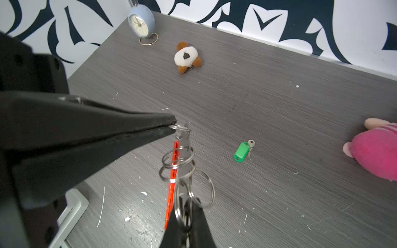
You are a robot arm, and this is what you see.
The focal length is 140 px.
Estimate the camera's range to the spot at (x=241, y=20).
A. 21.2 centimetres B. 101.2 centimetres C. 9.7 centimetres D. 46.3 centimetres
D.
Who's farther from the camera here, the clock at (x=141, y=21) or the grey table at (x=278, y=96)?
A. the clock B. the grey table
A.
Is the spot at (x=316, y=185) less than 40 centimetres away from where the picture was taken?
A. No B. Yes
B.
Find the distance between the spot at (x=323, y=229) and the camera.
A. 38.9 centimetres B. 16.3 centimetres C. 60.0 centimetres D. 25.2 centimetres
D.
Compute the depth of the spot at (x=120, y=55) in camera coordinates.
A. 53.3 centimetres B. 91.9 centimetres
A.
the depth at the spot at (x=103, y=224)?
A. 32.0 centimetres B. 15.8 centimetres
A.
